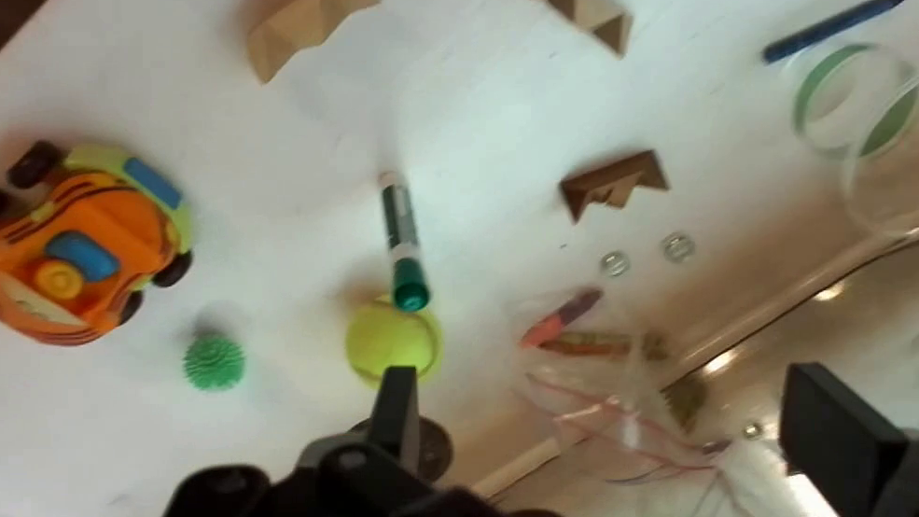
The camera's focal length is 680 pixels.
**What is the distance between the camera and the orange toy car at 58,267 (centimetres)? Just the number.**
34.9

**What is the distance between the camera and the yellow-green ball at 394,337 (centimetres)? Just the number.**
41.1

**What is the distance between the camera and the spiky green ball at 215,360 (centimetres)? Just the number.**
43.8

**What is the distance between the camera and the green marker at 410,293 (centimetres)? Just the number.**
31.5

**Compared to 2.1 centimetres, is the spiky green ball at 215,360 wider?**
yes

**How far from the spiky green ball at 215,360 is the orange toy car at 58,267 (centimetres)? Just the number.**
11.5

